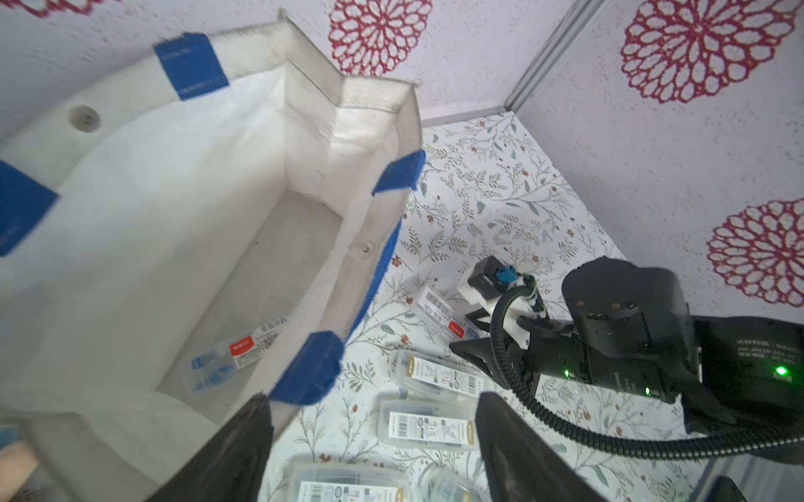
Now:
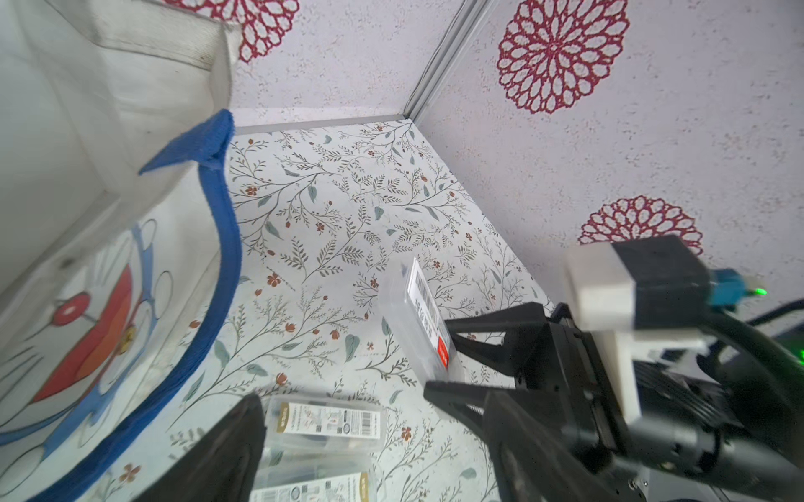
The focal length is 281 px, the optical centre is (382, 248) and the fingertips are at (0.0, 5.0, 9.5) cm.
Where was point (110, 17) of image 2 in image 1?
[350, 90]
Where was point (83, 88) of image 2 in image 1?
[311, 128]
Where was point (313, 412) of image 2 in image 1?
[431, 367]
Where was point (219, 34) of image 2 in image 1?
[409, 90]
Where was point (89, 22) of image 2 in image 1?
[338, 94]
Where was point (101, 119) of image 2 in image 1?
[317, 147]
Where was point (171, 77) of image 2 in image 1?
[368, 119]
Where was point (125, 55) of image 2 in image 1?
[349, 110]
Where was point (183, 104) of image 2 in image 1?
[370, 136]
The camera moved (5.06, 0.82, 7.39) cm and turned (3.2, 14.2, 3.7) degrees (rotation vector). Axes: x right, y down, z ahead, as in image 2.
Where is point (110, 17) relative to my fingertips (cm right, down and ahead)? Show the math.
Match in image 1: (350, 90)
Lens distortion: small
Without the rotation = (350, 90) rotated by (-3.2, -14.2, -3.7) degrees = (268, 105)
Shift in x = 268 - 110 = 158 px
Pixels from centre = 268 - 382 = -114 px
Depth = (focal length · move right - pixels from centre · move ahead) / shift = (281 · 5.06 - (-114) · 7.39) / 158 = (1421.86 - (-842.46)) / 158 = 2264.32 / 158 = 14.3 cm
Right of the camera ≈ -13.9 cm
Down from the camera ≈ -11.1 cm
Offset = (right, down, depth) - fingertips = (-13.9, -11.1, 14.3) - (0.0, 5.0, 9.5) = (-13.9, -16.1, 4.8) cm
Would the fingertips close on that exact spot? no
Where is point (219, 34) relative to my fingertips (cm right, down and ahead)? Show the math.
Match in image 1: (409, 90)
Lens distortion: small
Without the rotation = (409, 90) rotated by (-3.2, -14.2, -3.7) degrees = (330, 109)
Shift in x = 330 - 219 = 111 px
Pixels from centre = 330 - 382 = -52 px
Depth = (focal length · move right - pixels from centre · move ahead) / shift = (281 · 5.06 - (-52) · 7.39) / 111 = (1421.86 - (-384.28)) / 111 = 1806.14 / 111 = 16.3 cm
Right of the camera ≈ -9.5 cm
Down from the camera ≈ -11.8 cm
Offset = (right, down, depth) - fingertips = (-9.5, -11.8, 16.3) - (0.0, 5.0, 9.5) = (-9.5, -16.8, 6.8) cm
Would the fingertips close on that exact spot? no
